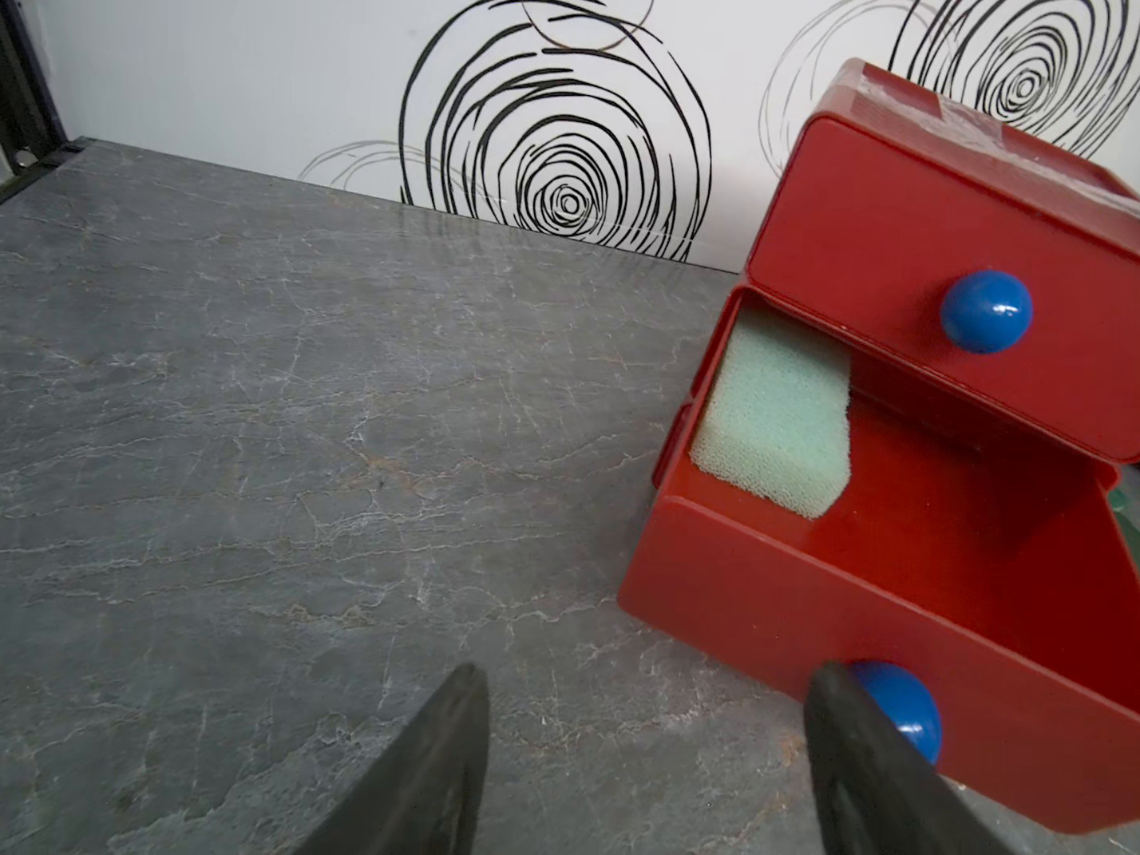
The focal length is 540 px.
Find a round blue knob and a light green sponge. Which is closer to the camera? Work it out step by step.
Round blue knob: pixel (987, 304), depth ≈ 19.5 cm
Light green sponge: pixel (773, 433), depth ≈ 25.0 cm
Depths: 19.5 < 25.0
Closer to the camera: round blue knob
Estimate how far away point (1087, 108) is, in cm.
61.1
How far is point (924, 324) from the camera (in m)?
0.22
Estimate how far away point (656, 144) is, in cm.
55.4
